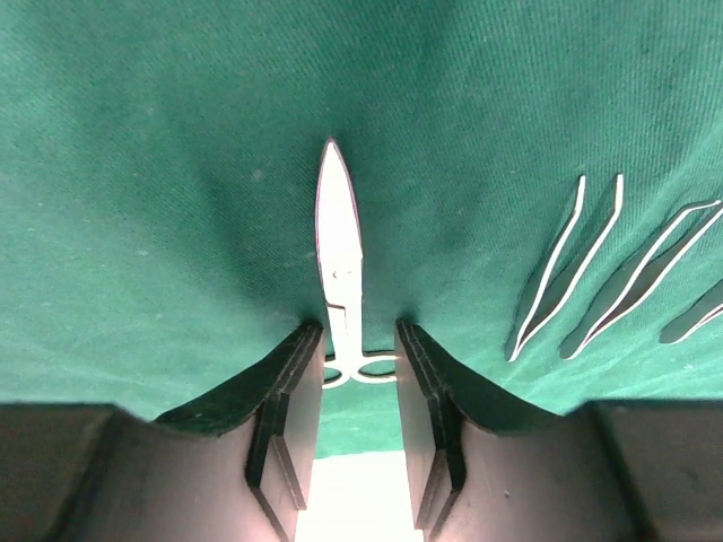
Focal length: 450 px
between the surface at column 99, row 51 and the surface at column 189, row 352 which is further from camera
Use a full sentence. -> For the surface at column 99, row 51 versus the surface at column 189, row 352, the deeper object is the surface at column 189, row 352.
Tell me the distance between the camera and the surface at column 292, row 58. Report lengths in m. Use a full sentence. -> The z-distance from the camera to the surface at column 292, row 58 is 0.062 meters.
Measure the straight-line distance from the surface at column 292, row 58 to the surface at column 205, row 140. Report lengths in m. Use a full sentence. -> Measured in 3D, the distance from the surface at column 292, row 58 to the surface at column 205, row 140 is 0.021 meters.
Tell me how far into the scene the surface at column 245, row 243 sits, measured from the camera. Report lengths in m. Use a full sentence. -> Measured from the camera, the surface at column 245, row 243 is 0.098 meters away.
